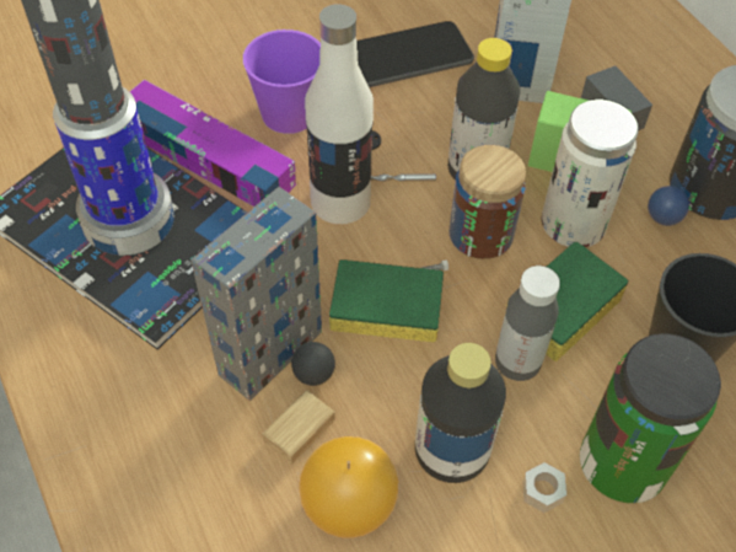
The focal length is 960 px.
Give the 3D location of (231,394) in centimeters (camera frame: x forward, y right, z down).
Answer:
(83.6, -11.8, 10.2)

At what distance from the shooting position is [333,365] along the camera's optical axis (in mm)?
825

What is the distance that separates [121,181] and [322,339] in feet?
0.731

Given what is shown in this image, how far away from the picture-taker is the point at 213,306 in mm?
738

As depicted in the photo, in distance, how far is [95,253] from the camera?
905 millimetres

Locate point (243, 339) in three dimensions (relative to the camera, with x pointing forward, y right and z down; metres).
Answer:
(0.755, -0.097, 0.050)

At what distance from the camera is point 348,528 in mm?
720

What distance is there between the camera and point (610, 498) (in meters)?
0.777

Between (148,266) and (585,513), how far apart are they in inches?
17.68

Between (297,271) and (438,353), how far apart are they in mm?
171

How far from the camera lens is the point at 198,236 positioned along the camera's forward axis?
0.918 metres

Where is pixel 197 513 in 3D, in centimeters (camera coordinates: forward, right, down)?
(77.4, -13.7, 19.0)

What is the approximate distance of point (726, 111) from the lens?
2.806 feet

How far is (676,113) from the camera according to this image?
3.417 ft

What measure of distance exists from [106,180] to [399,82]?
37.5 centimetres

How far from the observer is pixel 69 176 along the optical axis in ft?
3.145
